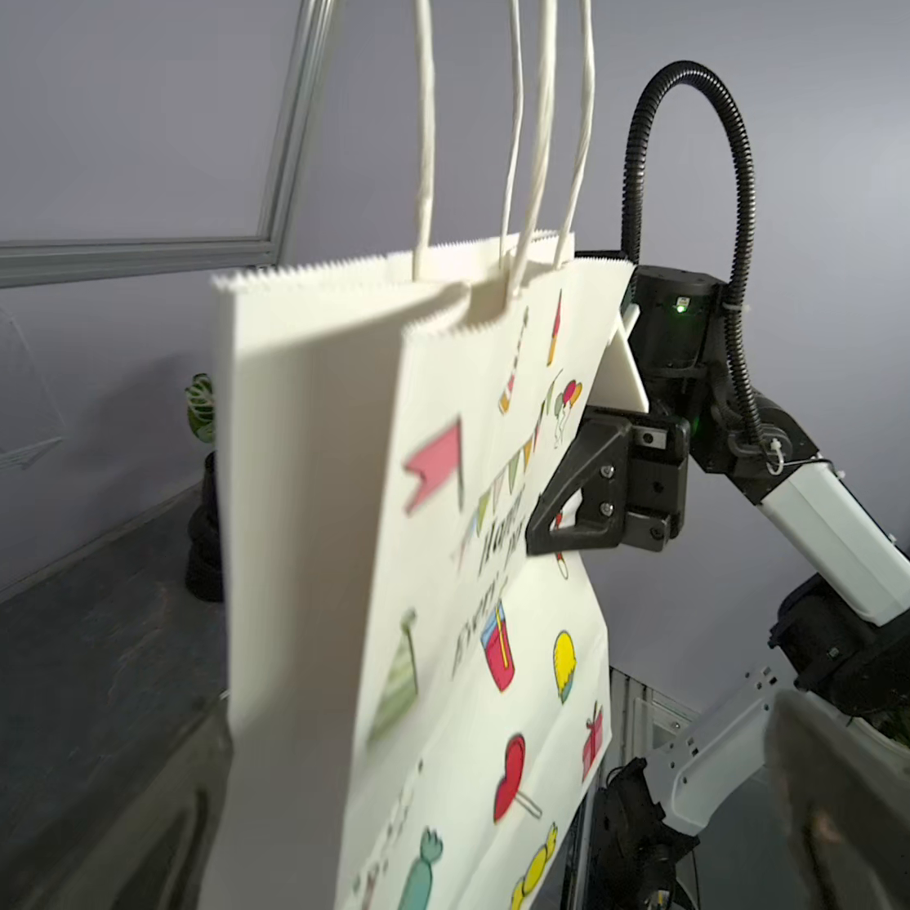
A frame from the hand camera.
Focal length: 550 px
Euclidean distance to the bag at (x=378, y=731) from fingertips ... 3 cm
